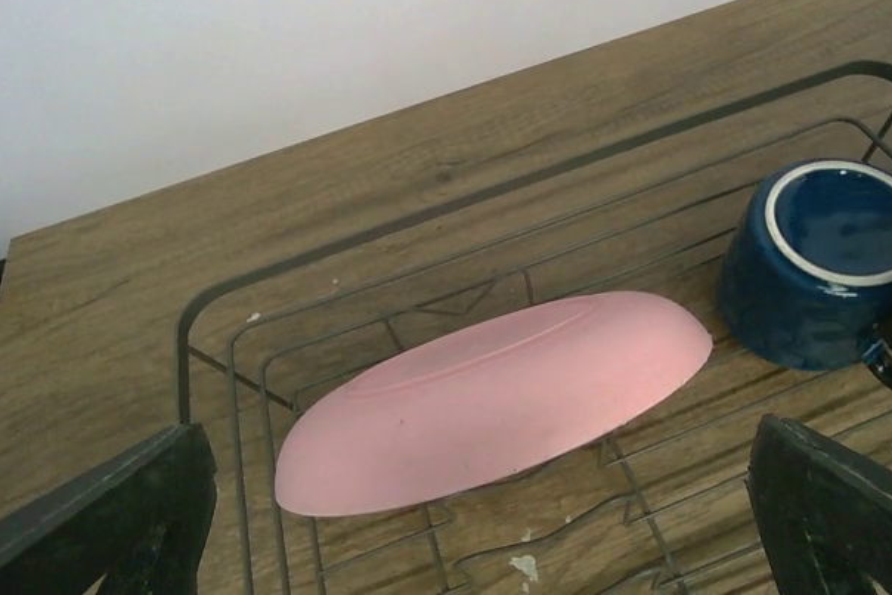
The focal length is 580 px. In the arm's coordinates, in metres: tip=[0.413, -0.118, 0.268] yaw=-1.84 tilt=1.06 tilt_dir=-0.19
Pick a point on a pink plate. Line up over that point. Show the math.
Pink plate: pixel (498, 396)
Spot straight below the gripper: (553, 592)
Gap right in the picture ≈ -0.006 m
Gap up in the picture ≈ 0.041 m
Picture right, in the arm's axes = (cos(yaw), sin(yaw)) = (cos(-1.84), sin(-1.84)) = (-0.266, -0.964)
Picture up, in the arm's axes = (-sin(yaw), cos(yaw)) = (0.964, -0.266)
Move = gap right × picture right + gap up × picture up = -0.006 × (-0.266, -0.964) + 0.041 × (0.964, -0.266) = (0.041, -0.005) m
Target = tip + move = (0.413, -0.118) + (0.041, -0.005) = (0.454, -0.123) m
Distance to move = √(0.041² + (-0.005)²) = 0.041 m
Already lined up (within 0.02 m)? 0.041 ≥ 0.02, so no
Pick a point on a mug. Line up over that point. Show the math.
Mug: pixel (836, 239)
Spot straight below the gripper: (553, 592)
Gap right in the picture ≈ 0.149 m
Gap up in the picture ≈ 0.131 m
Picture right, in the arm's axes = (cos(yaw), sin(yaw)) = (cos(-1.84), sin(-1.84)) = (-0.266, -0.964)
Picture up, in the arm's axes = (-sin(yaw), cos(yaw)) = (0.964, -0.266)
Move = gap right × picture right + gap up × picture up = 0.149 × (-0.266, -0.964) + 0.131 × (0.964, -0.266) = (0.087, -0.178) m
Target = tip + move = (0.413, -0.118) + (0.087, -0.178) = (0.500, -0.296) m
Distance to move = √(0.087² + (-0.178)²) = 0.198 m
Already lined up (within 0.02 m)? 0.198 ≥ 0.02, so no
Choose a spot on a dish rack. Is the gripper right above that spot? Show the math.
Dish rack: pixel (656, 234)
Spot straight below the gripper: (553, 592)
Gap right in the picture ≈ 0.091 m
Gap up in the picture ≈ 0.215 m
Picture right, in the arm's axes = (cos(yaw), sin(yaw)) = (cos(-1.84), sin(-1.84)) = (-0.266, -0.964)
Picture up, in the arm's axes = (-sin(yaw), cos(yaw)) = (0.964, -0.266)
Move = gap right × picture right + gap up × picture up = 0.091 × (-0.266, -0.964) + 0.215 × (0.964, -0.266) = (0.183, -0.145) m
Target = tip + move = (0.413, -0.118) + (0.183, -0.145) = (0.596, -0.263) m
Distance to move = √(0.183² + (-0.145)²) = 0.233 m
Lined up (within 0.02 m)? 0.233 ≥ 0.02, so no
